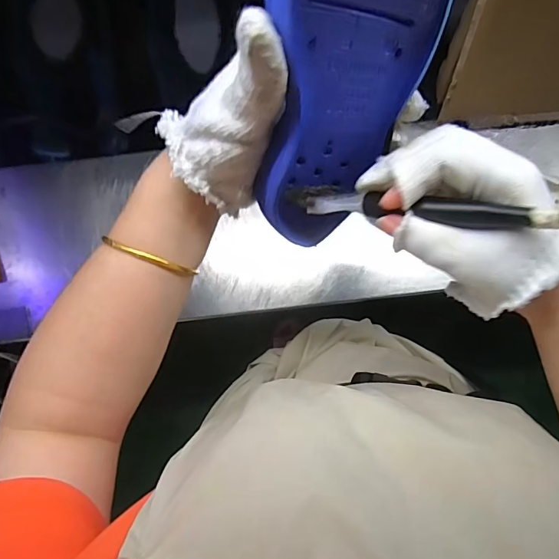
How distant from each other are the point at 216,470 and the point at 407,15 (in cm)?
24.4

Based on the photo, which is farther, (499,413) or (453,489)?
(499,413)

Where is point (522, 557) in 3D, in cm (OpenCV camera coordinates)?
(10.5, 12.1, 16.0)

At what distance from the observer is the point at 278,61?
0.214 m

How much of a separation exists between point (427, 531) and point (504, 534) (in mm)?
36

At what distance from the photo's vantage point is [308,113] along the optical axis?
0.817 feet

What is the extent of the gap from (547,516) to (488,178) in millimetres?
171

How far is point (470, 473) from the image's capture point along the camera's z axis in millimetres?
199

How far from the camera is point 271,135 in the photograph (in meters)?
0.267

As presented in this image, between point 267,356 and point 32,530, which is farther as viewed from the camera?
point 267,356

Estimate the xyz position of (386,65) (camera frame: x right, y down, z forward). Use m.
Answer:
(0.060, -0.112, 0.248)

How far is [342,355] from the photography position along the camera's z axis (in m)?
0.406

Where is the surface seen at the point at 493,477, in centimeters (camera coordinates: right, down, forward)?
(10.8, 10.0, 19.6)

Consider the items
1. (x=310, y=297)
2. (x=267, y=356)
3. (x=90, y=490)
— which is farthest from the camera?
(x=310, y=297)

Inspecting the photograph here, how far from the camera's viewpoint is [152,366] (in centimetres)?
33.1

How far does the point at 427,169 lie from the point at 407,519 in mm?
177

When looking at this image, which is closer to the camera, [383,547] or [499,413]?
[383,547]

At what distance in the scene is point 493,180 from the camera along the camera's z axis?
0.738 feet

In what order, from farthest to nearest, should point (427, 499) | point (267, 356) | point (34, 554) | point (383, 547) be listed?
point (267, 356) → point (34, 554) → point (427, 499) → point (383, 547)

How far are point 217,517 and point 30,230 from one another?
0.638m

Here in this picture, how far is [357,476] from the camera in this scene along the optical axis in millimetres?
198

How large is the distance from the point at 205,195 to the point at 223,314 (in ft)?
1.225

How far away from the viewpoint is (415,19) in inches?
9.14
